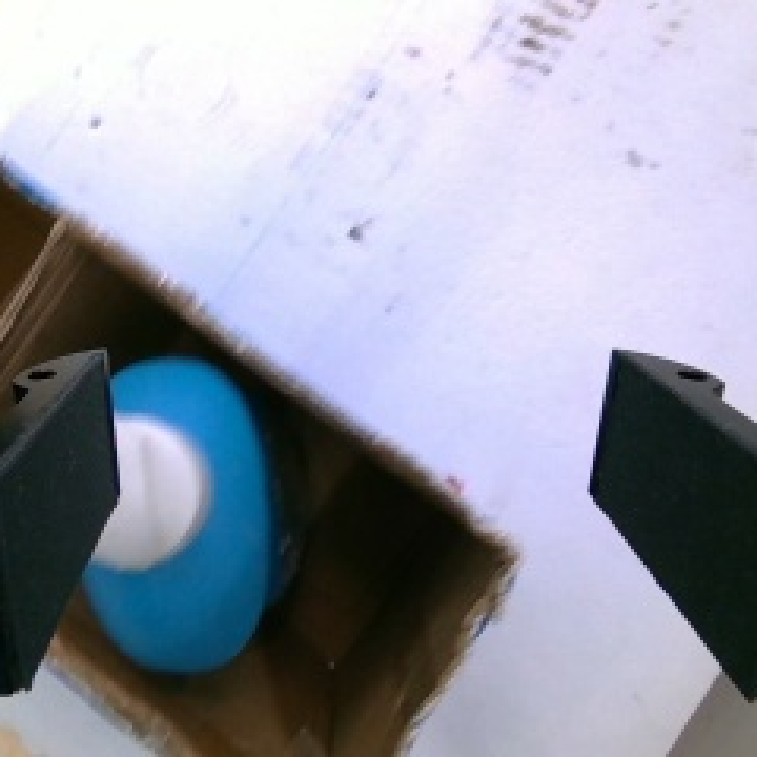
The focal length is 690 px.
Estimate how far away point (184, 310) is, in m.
0.185
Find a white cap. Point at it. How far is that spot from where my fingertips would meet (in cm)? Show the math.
Where the fingertips would meet: pixel (355, 423), depth ≈ 11.4 cm
White cap: pixel (159, 515), depth ≈ 15.1 cm
Forward = object depth - fingertip depth = 15.1 - 11.4 = 3.7 cm
Right of the fingertips ≈ -4.0 cm
Down from the fingertips ≈ 2.3 cm
Total distance = sqrt(forward^2 + right^2 + down^2) = sqrt(3.7^2 + (-4.0)^2 + 2.3^2) = 5.9 cm
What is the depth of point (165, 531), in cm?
15.1
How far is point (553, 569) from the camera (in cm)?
32.2
